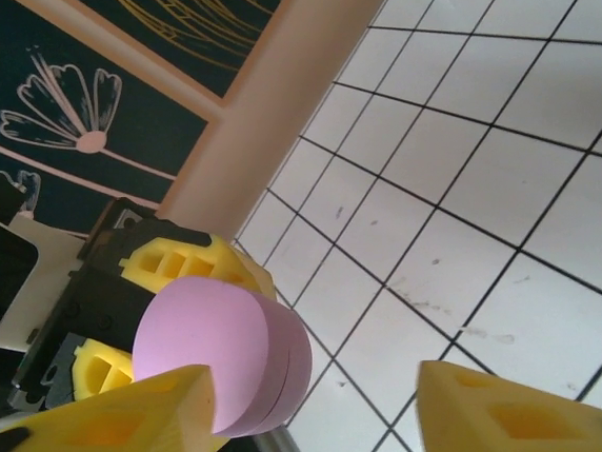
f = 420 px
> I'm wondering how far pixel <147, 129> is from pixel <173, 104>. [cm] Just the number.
5.3
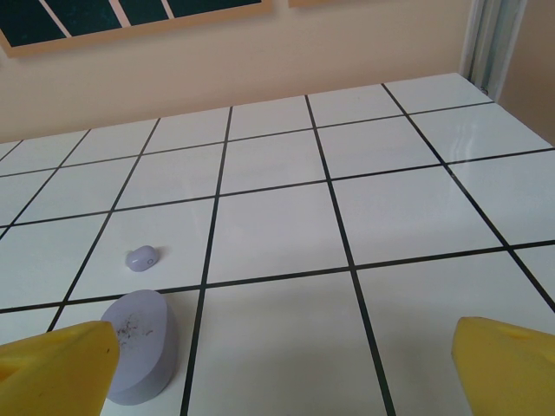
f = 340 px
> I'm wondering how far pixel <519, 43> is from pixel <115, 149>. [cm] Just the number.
49.2
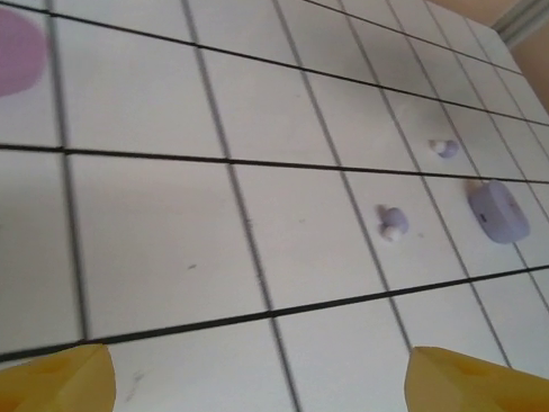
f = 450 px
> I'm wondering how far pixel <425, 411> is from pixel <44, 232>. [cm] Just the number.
18.0
